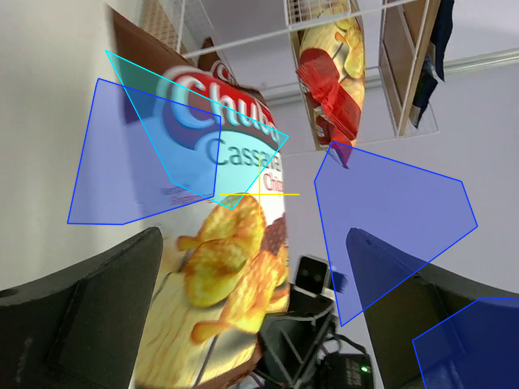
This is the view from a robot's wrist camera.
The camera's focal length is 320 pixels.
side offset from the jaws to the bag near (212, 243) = 29mm to the left
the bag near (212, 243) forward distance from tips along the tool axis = 26mm
